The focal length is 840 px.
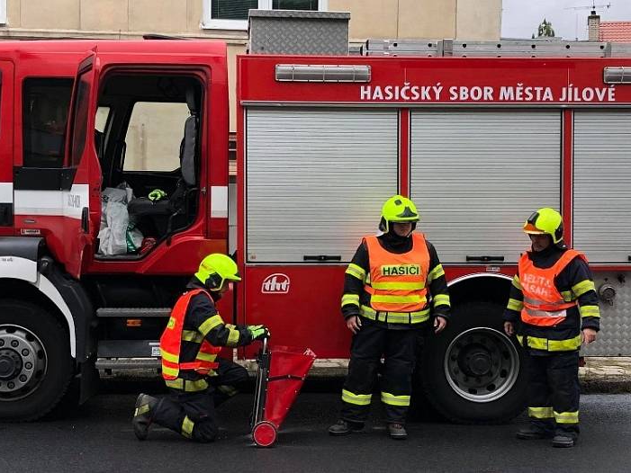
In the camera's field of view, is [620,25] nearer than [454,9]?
No

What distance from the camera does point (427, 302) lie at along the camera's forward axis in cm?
593

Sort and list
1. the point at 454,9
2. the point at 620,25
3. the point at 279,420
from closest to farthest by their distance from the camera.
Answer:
the point at 279,420 < the point at 454,9 < the point at 620,25

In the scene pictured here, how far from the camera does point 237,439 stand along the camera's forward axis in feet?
19.4

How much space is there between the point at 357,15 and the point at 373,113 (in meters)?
7.11

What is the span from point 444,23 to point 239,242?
804 centimetres

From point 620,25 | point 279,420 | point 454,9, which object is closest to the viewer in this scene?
point 279,420

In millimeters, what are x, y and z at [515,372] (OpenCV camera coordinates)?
(1488, 1015, 6259)

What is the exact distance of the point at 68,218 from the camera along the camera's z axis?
6062 mm

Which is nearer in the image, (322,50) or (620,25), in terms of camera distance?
(322,50)

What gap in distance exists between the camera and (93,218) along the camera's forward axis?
5.96 meters

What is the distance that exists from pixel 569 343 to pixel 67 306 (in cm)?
351

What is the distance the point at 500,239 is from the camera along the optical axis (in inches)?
244

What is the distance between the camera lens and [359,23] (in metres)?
12.8

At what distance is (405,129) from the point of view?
615 centimetres

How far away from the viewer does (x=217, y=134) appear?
6.16 meters

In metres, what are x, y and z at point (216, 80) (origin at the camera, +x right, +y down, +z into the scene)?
(-0.73, -1.14, 6.16)

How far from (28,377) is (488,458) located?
325 centimetres

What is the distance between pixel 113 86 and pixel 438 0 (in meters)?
7.55

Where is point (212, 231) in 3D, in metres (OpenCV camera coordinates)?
(-0.76, -0.04, 6.21)

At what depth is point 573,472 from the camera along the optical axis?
5.25 metres

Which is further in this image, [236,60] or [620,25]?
[620,25]

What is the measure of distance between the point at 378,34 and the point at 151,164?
6472 millimetres
